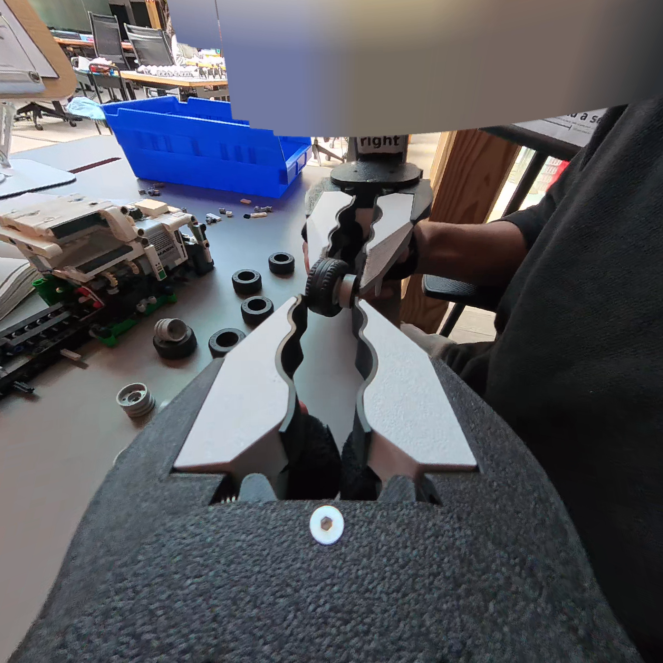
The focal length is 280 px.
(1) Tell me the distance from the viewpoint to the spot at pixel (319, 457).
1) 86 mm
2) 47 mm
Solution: 1
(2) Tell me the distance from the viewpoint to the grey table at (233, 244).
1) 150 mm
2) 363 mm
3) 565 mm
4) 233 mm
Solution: 2
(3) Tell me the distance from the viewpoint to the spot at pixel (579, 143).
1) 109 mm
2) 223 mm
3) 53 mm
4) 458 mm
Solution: 4
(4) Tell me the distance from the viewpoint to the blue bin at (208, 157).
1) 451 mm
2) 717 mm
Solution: 1
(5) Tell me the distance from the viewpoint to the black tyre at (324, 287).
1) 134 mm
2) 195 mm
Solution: 1
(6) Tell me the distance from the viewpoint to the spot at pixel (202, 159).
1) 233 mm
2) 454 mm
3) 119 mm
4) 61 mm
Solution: 2
